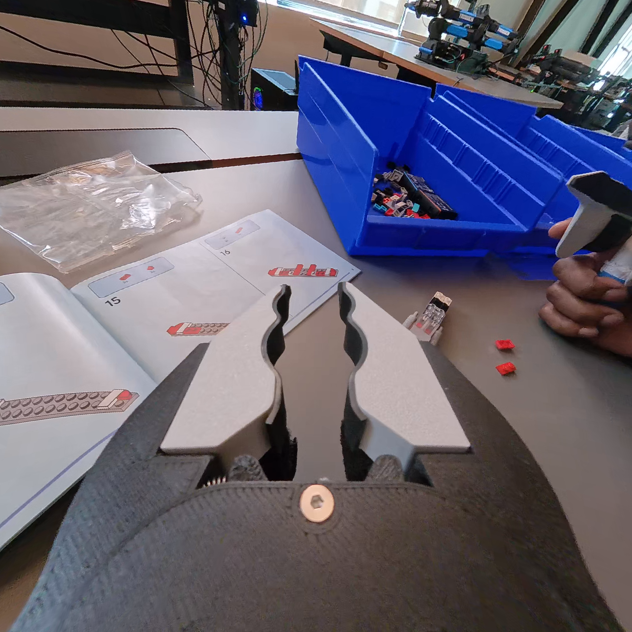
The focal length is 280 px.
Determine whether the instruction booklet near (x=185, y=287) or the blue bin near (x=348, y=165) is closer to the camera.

The instruction booklet.

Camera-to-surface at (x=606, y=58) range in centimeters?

Around 464.4cm.

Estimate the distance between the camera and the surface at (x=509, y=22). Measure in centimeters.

361.0cm from the camera.

